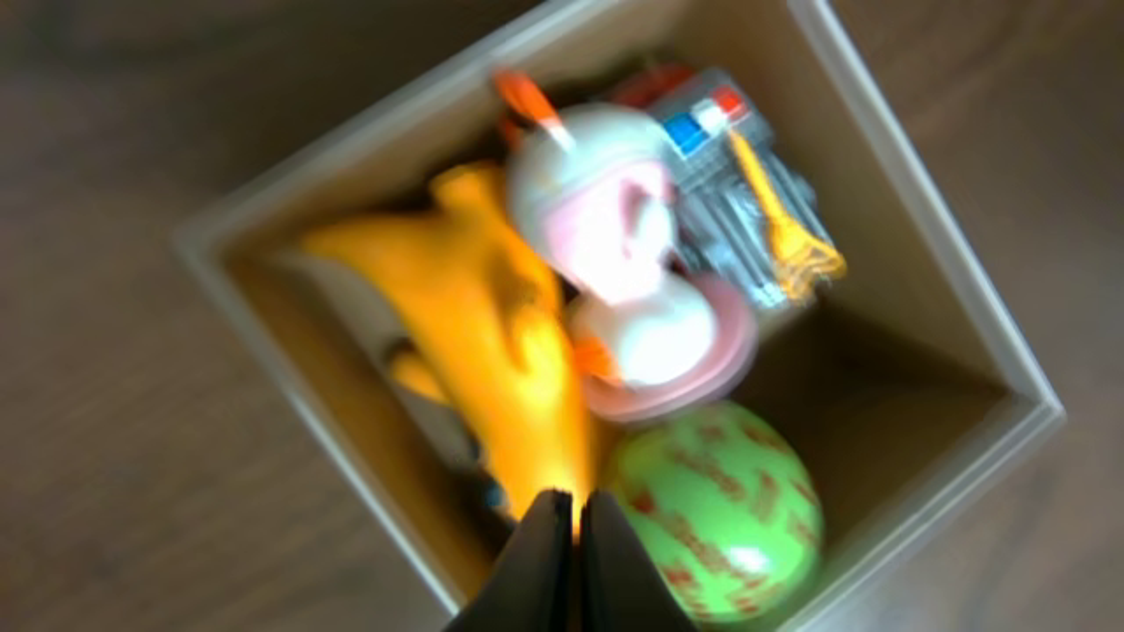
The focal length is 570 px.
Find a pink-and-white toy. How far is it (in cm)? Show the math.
Pixel: (661, 325)
Edges: (566, 109), (688, 404)
Apparent size = √((688 - 566)² + (404 - 109)²) = 319 px
Physical size ≈ 10.2 cm
Depth = focal length · physical size / apparent size = 570 · 10.2 / 319 = 18.2 cm
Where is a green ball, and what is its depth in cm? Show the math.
Pixel: (708, 474)
Edges: (671, 418), (779, 600)
Apparent size = √((779 - 671)² + (600 - 418)²) = 212 px
Physical size ≈ 6.1 cm
Depth = focal length · physical size / apparent size = 570 · 6.1 / 212 = 16.4 cm
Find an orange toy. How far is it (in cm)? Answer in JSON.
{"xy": [466, 283], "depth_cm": 18.7}
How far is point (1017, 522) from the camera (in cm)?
29.7
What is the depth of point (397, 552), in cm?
25.3
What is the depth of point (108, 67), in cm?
23.5
